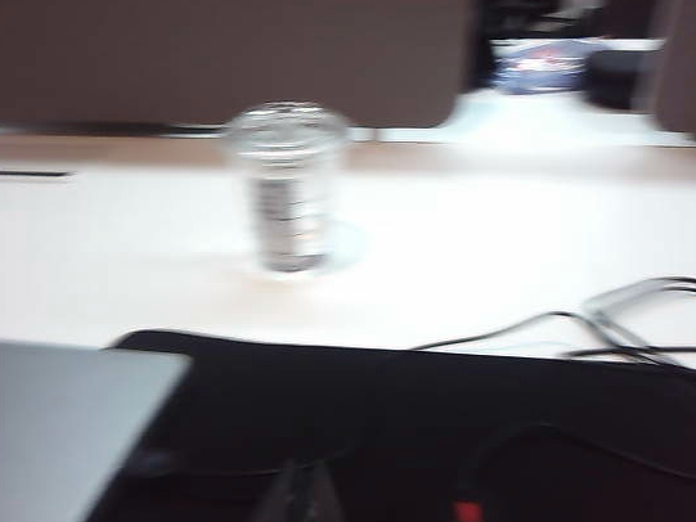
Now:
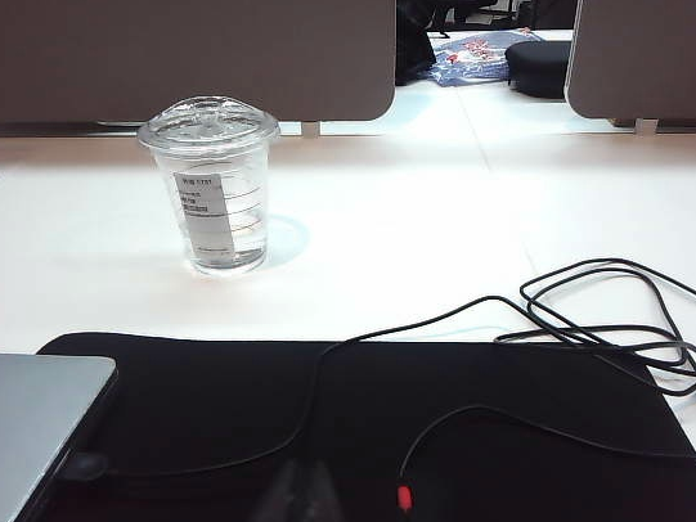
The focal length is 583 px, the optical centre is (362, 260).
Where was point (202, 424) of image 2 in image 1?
[267, 423]
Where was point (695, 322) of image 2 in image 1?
out of view
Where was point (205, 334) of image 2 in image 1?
[270, 335]
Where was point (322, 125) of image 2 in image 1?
[385, 131]
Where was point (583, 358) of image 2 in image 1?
[654, 379]
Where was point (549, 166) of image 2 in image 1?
[620, 179]
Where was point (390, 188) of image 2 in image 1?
[453, 197]
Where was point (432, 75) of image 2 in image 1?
[496, 83]
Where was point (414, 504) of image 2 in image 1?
[476, 519]
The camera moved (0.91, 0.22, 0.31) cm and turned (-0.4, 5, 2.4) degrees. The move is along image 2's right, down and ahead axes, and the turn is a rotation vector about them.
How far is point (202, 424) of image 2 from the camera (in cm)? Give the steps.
In image 1: (267, 423)
Lens distortion: small
Corrected for the turn = (267, 423) rotated by (0.4, -5, -2.4) degrees = (221, 426)
Disparity in x = 221 - 202 = 19 px
Pixels from centre = 221 - 362 = -141 px
Depth = (focal length × move right - pixels from centre × move ahead) / disparity = (583 × 0.91 - (-141) × 0.31) / 19 = (530.53 - (-43.71)) / 19 = 574.24 / 19 = 30.2 cm
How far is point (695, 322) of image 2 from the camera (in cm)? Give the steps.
In image 1: out of view, so can't triangulate
Estimated depth ≈ 38.4 cm
